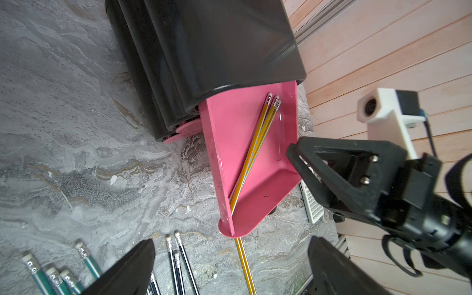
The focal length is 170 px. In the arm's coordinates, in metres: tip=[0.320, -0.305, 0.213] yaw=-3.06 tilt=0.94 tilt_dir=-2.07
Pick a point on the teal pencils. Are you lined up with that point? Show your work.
Teal pencils: at (89, 263)
Going straight down, the gripper lands at: (153, 216)
Offset right in the image ≈ -0.066 m
Offset up in the image ≈ -0.045 m
Image right, in the arm's axes = (cos(yaw), sin(yaw)) = (cos(-3.06), sin(-3.06)) = (-0.997, -0.082)
Image up, in the arm's axes = (-sin(yaw), cos(yaw)) = (0.082, -0.997)
Move = offset right × image right + offset up × image up = -0.066 × (-0.997, -0.082) + (-0.045) × (0.082, -0.997) = (0.062, 0.050) m
Goal = tip + move = (0.320, -0.305) + (0.062, 0.050) = (0.382, -0.255) m
Length of the move = √(0.062² + 0.050²) = 0.080 m
Lined up (within 0.02 m)? 0.080 ≥ 0.02, so no
